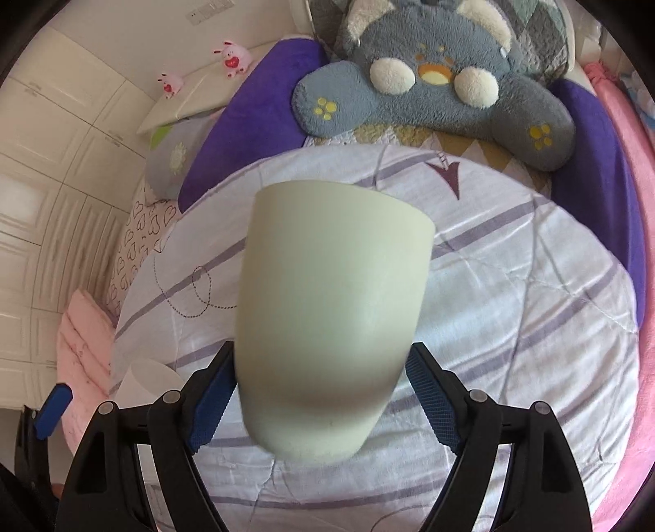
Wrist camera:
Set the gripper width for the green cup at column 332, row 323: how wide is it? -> 0.069 m
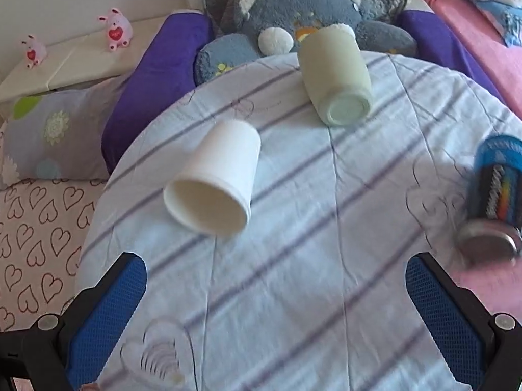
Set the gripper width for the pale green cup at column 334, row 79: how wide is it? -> 0.073 m
